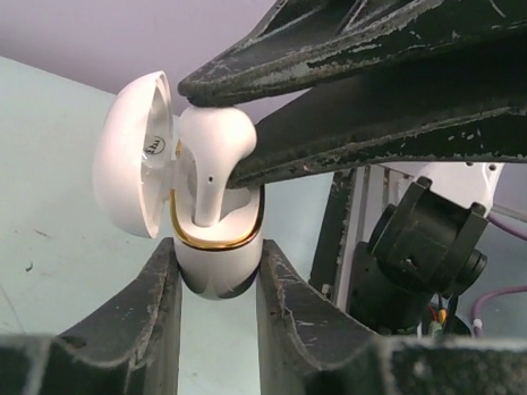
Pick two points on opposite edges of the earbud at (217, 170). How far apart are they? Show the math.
Physical size ≈ 2.5 cm
Edges: (217, 108), (217, 220)
Apparent size = 220 − 108 = 112 px
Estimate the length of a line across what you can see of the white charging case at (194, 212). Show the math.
Physical size ≈ 5.3 cm
Edges: (108, 113), (253, 280)
Apparent size = √((253 − 108)² + (280 − 113)²) = 221 px
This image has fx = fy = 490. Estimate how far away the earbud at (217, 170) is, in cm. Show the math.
Depth = focal length × physical size ÷ apparent size = 490 × 2.5 ÷ 112 = 10.9 cm
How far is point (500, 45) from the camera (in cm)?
10.8
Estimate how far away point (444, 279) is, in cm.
38.5
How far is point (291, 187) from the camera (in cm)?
65.4
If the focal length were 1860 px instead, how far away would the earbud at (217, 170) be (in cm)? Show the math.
Depth = focal length × physical size ÷ apparent size = 1860 × 2.5 ÷ 112 = 41.5 cm
